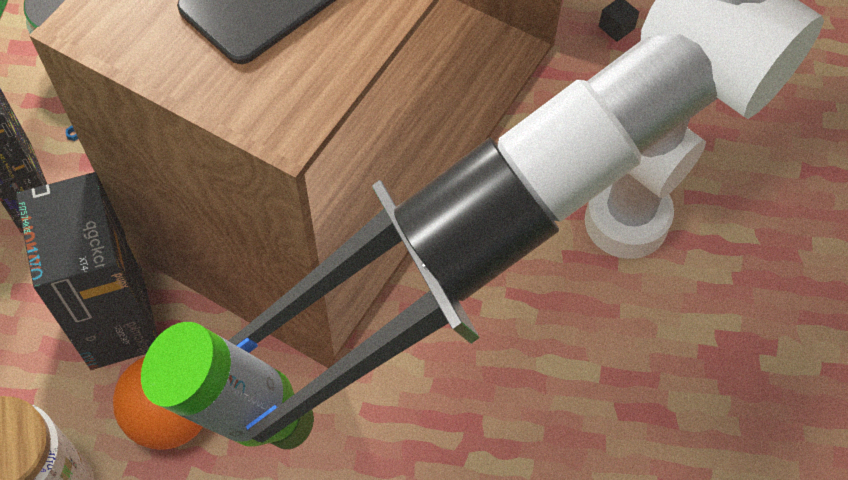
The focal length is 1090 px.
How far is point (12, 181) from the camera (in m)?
0.942
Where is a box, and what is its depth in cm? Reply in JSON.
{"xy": [87, 270], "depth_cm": 80.7}
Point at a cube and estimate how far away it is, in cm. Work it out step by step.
Location: (618, 19)
Opposite edges: (605, 7), (632, 30)
Size in pixels = sqrt((632 - 605)^2 + (30 - 7)^2) = 35 px
Physical size: about 3.8 cm
Depth = focal length * physical size / size in pixels = 1090 * 3.8 / 35 = 118.3 cm
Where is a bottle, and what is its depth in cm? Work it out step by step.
Location: (217, 385)
Opposite edges: (210, 429), (248, 353)
Size in pixels = sqrt((248 - 210)^2 + (429 - 353)^2) = 85 px
Physical size: about 4.3 cm
Depth = focal length * physical size / size in pixels = 1090 * 4.3 / 85 = 55.1 cm
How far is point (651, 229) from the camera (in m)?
0.975
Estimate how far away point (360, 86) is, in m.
0.706
